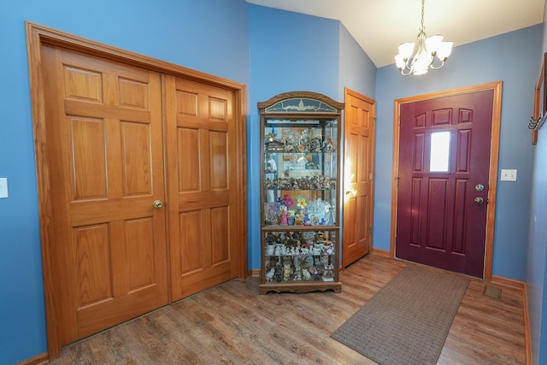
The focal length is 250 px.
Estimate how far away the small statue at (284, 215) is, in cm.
251.8
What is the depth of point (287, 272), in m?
2.537
